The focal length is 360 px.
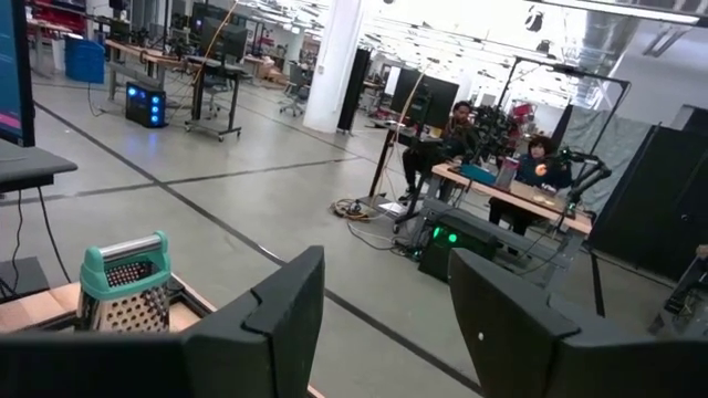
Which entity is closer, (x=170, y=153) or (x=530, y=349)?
(x=530, y=349)

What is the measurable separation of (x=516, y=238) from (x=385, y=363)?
158.8 cm

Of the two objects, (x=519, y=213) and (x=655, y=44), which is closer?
(x=519, y=213)

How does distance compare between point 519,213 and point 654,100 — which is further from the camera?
point 654,100

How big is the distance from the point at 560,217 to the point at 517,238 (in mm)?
373

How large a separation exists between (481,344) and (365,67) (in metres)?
6.328

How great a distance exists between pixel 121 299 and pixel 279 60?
635.9 centimetres

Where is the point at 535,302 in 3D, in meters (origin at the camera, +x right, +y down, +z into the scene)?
(0.035, 0.020, 0.070)

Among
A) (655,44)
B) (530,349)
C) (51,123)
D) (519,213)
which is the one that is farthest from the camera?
(655,44)

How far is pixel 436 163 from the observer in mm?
3571

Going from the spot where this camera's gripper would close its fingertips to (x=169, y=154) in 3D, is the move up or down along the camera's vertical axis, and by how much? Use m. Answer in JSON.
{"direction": "up", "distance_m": 0.560}

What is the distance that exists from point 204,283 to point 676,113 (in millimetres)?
5902

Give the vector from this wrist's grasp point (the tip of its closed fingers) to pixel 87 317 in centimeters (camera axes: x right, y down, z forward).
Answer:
(-42.2, 16.2, 44.4)

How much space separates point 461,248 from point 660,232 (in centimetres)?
342.8

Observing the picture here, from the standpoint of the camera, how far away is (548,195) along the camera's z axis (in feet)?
10.507

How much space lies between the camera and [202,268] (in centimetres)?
247.7

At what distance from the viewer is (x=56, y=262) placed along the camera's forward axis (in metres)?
2.136

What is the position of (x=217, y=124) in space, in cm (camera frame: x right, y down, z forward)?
(-211.3, -117.3, 554.8)

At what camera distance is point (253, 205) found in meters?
3.554

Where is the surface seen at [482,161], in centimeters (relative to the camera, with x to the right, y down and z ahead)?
(119.5, -36.2, 337.4)

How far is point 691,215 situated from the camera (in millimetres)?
4405

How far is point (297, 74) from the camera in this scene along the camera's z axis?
20.891 ft

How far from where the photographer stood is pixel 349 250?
3216 millimetres

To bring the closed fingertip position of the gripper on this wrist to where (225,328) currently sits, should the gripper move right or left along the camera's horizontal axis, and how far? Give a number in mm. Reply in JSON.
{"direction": "left", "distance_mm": 33}

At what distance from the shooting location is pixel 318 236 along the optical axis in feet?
10.858

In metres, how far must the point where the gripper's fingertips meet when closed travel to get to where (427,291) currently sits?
2.964

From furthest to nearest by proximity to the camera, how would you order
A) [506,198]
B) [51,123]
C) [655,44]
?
[655,44]
[51,123]
[506,198]
